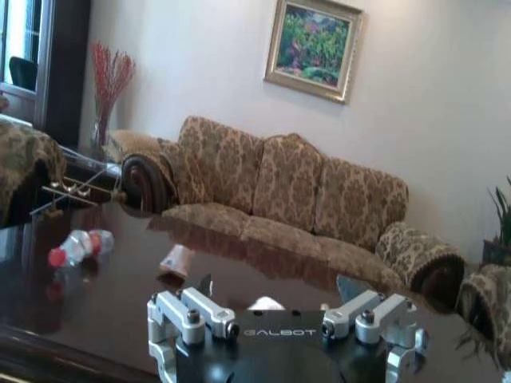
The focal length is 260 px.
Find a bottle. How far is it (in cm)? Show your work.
Location: (82, 243)
Edges: (49, 258), (111, 233)
Size in the image = sqrt((111 - 49)^2 + (258 - 233)^2) = 67 px
Physical size ≈ 17.3 cm
Depth = focal length * physical size / size in the image = 260 * 17.3 / 67 = 67.1 cm
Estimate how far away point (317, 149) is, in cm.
251.0
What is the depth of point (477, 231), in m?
2.475
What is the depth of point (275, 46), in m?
2.452
